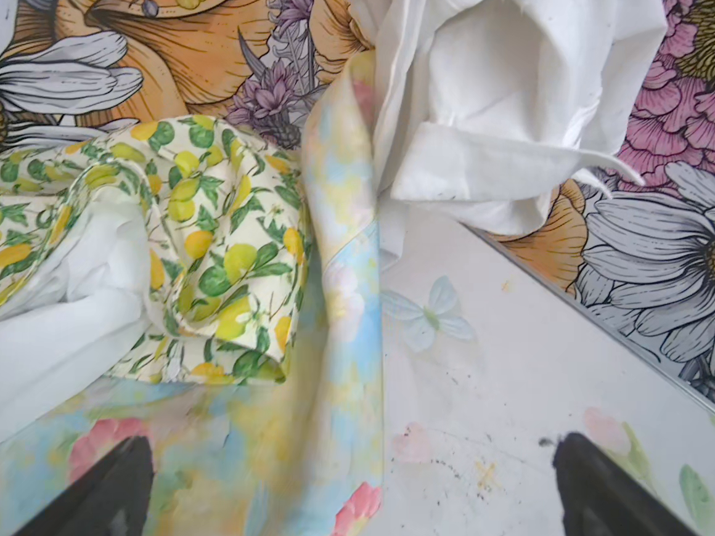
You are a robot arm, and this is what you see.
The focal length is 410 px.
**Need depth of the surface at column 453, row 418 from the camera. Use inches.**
15.6in

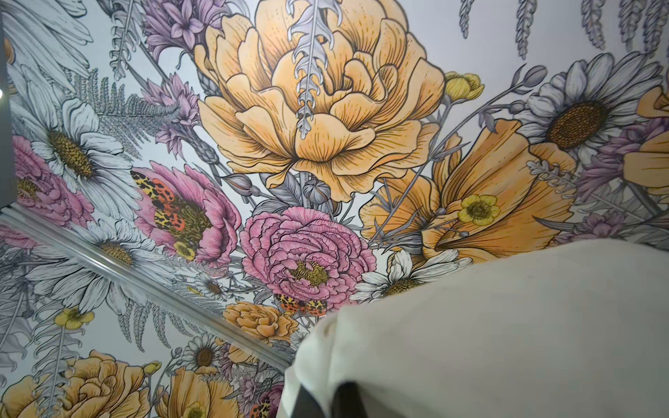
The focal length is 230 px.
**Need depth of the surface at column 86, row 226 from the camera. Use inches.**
24.9in

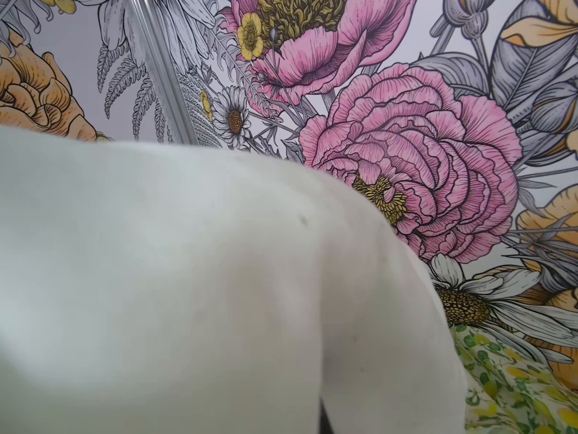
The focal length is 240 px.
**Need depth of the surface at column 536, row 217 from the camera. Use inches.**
12.2in

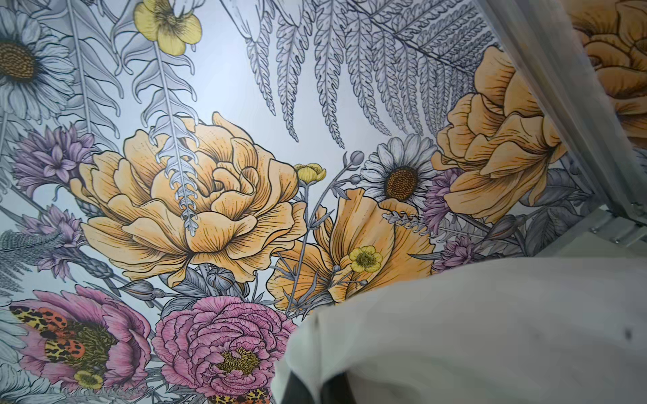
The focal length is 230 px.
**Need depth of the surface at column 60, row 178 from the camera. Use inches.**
12.9in

